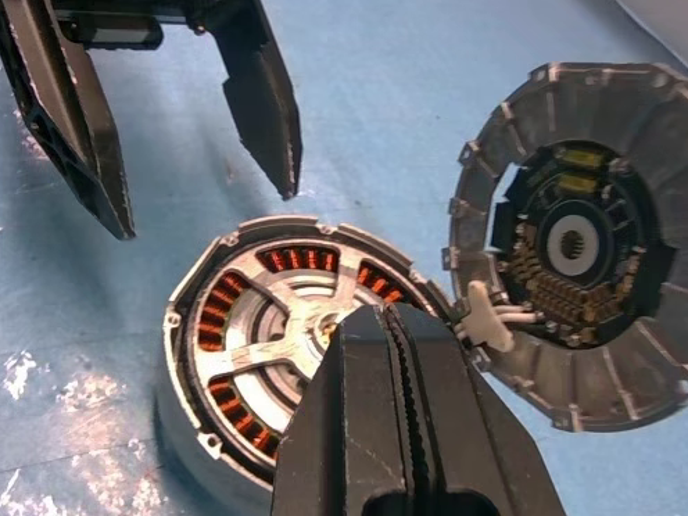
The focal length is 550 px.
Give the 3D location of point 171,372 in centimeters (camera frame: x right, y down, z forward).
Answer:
(-4.4, 2.9, 13.7)

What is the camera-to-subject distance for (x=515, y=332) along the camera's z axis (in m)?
0.162

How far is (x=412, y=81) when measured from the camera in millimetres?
349

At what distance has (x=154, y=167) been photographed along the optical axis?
0.226m

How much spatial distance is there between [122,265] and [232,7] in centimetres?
10.4

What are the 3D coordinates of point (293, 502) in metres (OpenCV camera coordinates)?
(-0.006, 0.027, 0.060)

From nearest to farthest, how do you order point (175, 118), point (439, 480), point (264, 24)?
point (439, 480), point (264, 24), point (175, 118)

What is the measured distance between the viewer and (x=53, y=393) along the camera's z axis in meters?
0.156

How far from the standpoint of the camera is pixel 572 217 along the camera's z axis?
146 millimetres

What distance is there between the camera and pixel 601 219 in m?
0.138

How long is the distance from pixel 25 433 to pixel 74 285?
0.170ft

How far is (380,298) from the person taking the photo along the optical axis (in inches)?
7.19

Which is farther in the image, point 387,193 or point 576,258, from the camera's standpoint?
point 387,193

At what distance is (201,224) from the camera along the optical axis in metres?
0.216

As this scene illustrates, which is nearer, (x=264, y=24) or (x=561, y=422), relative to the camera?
(x=561, y=422)

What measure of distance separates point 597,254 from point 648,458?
129 mm

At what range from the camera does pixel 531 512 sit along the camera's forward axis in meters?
0.061

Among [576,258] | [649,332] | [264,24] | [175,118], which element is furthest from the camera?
[175,118]

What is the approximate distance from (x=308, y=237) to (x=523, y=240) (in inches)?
2.66

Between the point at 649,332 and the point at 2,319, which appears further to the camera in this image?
the point at 2,319

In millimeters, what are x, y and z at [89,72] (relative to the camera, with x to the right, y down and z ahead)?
(-70, -51, 146)

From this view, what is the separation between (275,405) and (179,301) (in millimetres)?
39

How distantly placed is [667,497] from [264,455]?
0.169 metres
